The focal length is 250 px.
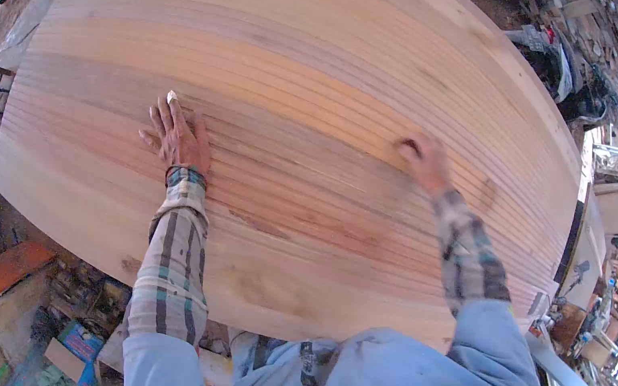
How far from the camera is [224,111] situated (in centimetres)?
40.6

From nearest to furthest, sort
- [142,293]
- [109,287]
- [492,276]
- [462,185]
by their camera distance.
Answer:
1. [142,293]
2. [492,276]
3. [109,287]
4. [462,185]

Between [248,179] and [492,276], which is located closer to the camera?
[492,276]

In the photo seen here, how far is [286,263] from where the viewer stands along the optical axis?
0.459 m

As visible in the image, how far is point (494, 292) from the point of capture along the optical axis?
0.943 ft

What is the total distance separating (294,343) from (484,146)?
0.659m

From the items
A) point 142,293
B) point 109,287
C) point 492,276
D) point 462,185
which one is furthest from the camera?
point 462,185

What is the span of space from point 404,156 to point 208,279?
0.467m

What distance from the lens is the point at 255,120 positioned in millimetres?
419

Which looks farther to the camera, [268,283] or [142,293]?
[268,283]

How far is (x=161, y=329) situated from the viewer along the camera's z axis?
21.0 cm

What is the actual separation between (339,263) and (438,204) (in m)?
0.223

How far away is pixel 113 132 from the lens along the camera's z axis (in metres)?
0.364

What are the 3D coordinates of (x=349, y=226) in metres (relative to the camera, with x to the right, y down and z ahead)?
(0.078, 0.065, 0.474)

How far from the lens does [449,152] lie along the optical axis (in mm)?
490

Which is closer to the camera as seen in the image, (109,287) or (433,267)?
(109,287)

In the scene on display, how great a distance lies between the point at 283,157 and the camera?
1.435 feet

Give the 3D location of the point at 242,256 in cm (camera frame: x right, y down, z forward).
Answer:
(-12.7, 11.9, 44.7)

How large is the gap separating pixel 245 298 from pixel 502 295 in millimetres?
478

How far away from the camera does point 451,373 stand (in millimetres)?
178

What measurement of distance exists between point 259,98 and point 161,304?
363 millimetres

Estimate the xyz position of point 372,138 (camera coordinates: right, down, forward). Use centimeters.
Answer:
(12.4, -10.8, 46.4)

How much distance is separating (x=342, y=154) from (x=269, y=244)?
0.710 feet
